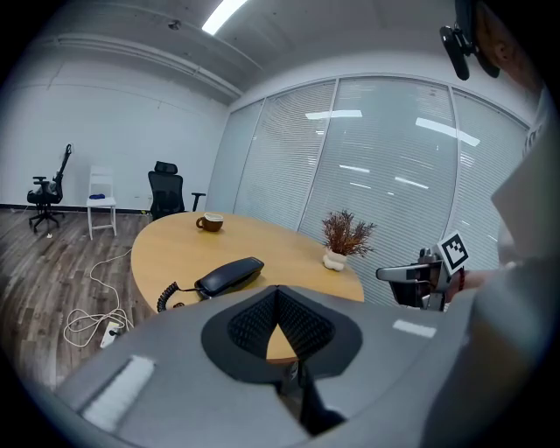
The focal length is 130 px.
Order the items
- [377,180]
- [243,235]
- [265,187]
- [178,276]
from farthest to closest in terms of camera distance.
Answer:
[265,187], [377,180], [243,235], [178,276]

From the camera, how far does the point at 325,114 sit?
1041 mm

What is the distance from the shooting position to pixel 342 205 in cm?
96.0

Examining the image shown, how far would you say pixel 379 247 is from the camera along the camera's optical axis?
77.7cm

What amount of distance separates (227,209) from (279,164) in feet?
3.718

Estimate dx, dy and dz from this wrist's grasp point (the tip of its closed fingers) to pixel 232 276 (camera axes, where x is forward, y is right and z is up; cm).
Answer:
(14.7, -10.2, -6.2)

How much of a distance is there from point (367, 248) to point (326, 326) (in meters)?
0.552

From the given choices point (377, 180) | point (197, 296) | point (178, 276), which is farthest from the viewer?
point (377, 180)

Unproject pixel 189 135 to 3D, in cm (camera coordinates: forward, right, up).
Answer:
(196.2, -166.0, 163.4)

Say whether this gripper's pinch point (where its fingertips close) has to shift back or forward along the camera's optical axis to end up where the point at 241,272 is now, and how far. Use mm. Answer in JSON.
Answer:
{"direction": "forward", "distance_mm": 172}

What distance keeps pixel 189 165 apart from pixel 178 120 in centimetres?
91.3

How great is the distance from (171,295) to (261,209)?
4.471 ft

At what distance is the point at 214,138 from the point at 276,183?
204.3 cm

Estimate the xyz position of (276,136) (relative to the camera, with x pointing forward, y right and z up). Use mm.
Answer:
(1422, -3, 1012)

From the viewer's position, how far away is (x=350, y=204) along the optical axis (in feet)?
3.026

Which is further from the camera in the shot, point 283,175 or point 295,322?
point 283,175

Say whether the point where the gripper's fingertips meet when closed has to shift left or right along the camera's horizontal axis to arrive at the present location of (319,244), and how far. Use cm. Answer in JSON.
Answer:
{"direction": "right", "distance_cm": 28.8}

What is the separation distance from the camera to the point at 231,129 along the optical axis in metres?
2.152

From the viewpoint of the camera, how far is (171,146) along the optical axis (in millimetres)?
1809

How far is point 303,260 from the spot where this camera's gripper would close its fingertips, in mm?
489

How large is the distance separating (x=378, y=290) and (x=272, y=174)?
57.41 inches

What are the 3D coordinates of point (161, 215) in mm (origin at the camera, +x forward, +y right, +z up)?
(1339, -1446, 70)

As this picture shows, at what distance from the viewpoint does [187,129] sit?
1.896 metres

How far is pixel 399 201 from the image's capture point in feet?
2.300

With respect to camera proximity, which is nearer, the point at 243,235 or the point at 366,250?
the point at 366,250

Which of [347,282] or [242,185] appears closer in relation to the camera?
[347,282]

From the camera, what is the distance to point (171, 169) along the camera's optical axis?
1.543m
